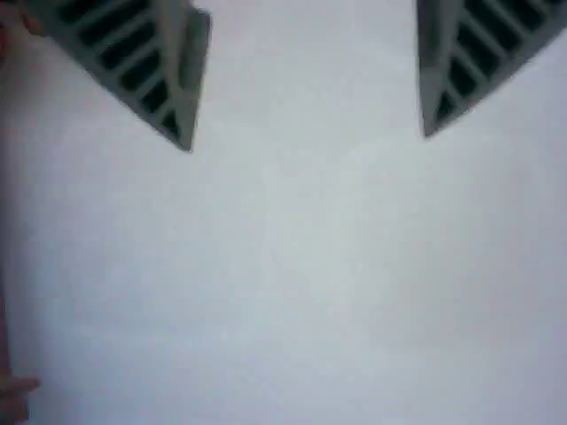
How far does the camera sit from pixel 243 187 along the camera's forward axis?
0.672 feet

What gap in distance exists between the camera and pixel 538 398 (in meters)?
0.211

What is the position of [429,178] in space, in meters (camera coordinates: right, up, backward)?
(0.078, 0.015, -0.203)

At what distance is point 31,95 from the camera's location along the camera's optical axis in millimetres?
204

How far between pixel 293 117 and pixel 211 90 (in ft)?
0.143

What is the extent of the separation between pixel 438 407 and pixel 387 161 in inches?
5.16

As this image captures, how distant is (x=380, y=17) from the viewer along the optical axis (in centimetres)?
19.9

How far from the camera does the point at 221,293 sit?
0.209 m

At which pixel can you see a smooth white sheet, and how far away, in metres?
(283, 293), 0.208 metres

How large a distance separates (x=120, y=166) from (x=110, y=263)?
51mm

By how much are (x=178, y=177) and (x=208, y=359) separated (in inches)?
3.76

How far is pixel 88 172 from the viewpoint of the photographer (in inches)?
8.06

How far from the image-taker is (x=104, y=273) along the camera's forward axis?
20.9cm

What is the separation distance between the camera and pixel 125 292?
8.30 inches

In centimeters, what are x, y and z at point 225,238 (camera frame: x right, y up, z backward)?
(-2.5, -1.6, -20.7)
